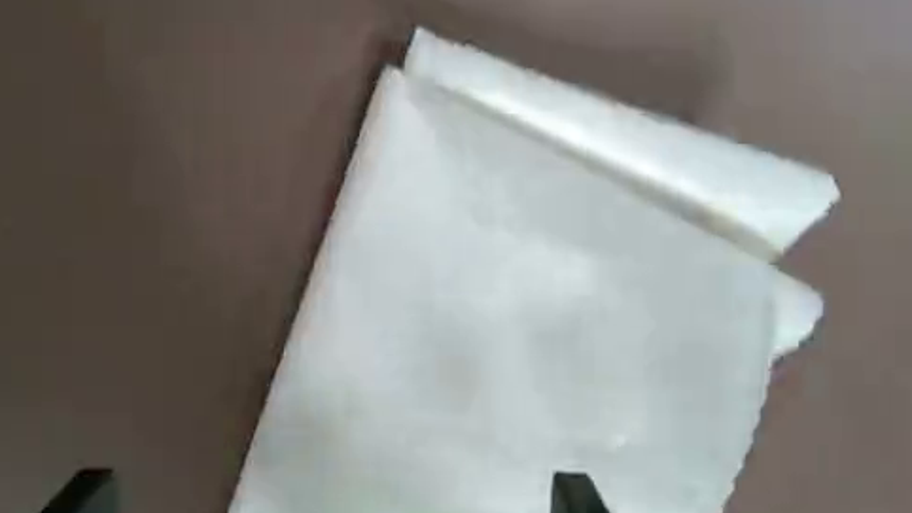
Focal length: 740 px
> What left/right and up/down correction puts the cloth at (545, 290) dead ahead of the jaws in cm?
Right by 6.4 cm; up by 2.3 cm
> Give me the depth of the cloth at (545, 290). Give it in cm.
About 25.0 cm
